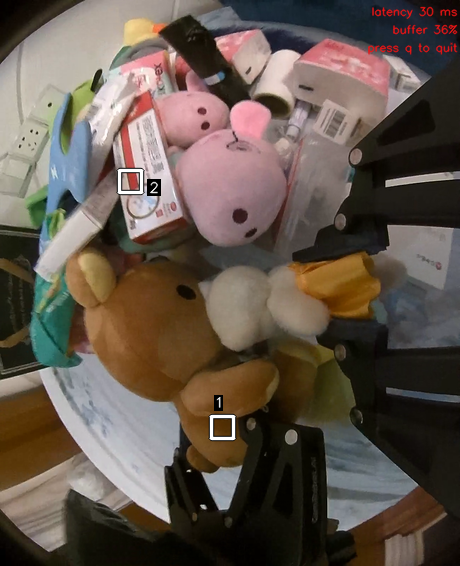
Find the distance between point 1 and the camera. 0.107 m.
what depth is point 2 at 0.126 m.
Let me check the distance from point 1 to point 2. 0.169 m.
